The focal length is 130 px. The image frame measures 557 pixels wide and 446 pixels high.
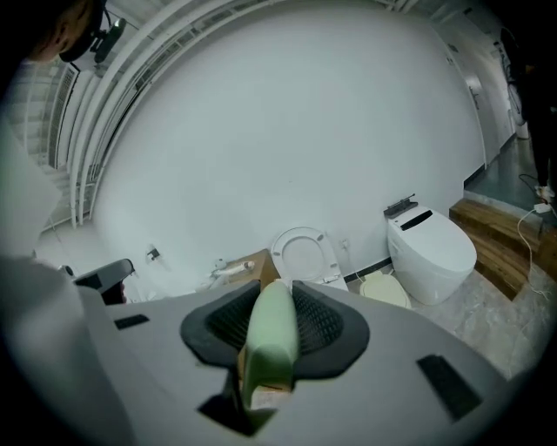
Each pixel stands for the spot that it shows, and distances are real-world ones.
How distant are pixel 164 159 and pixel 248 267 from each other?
45.62 inches

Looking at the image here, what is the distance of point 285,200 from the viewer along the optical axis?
2.934ft

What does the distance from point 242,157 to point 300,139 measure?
0.403 metres

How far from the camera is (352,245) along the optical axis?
94.5 cm

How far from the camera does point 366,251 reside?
3.112 ft

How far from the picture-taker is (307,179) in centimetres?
83.5

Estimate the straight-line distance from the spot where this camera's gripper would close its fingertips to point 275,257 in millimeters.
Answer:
676

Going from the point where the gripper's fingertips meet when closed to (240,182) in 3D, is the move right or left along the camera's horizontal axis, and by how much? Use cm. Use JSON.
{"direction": "left", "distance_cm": 25.9}

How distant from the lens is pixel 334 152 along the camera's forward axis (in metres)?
0.764

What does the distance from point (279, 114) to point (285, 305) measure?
0.976 meters

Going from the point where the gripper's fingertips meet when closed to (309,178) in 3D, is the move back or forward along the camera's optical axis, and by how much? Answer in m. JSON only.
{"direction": "forward", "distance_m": 0.727}

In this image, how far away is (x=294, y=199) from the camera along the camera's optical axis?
88.5cm

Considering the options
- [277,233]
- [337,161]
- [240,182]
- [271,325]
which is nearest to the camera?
[271,325]

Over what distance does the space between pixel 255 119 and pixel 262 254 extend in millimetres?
955

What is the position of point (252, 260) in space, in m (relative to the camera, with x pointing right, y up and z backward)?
(-0.194, -0.310, -0.955)

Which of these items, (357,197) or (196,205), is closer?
(357,197)

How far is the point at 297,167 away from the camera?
0.821 metres

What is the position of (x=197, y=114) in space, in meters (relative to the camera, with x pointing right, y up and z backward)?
(-0.618, 0.792, -0.744)

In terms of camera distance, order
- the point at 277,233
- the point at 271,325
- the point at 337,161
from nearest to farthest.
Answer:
the point at 271,325, the point at 337,161, the point at 277,233

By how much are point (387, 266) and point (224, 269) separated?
1.398 m

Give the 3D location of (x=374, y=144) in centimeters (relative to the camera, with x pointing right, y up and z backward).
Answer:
(65.8, 51.2, -70.9)

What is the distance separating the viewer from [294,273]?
2.541 ft

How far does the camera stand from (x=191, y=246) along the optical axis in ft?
3.598

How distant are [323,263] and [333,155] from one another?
684mm

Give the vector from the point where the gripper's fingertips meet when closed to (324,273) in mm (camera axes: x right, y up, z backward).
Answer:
(285, -283, -636)

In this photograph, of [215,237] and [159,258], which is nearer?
[215,237]

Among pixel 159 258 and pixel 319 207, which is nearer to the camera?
pixel 319 207
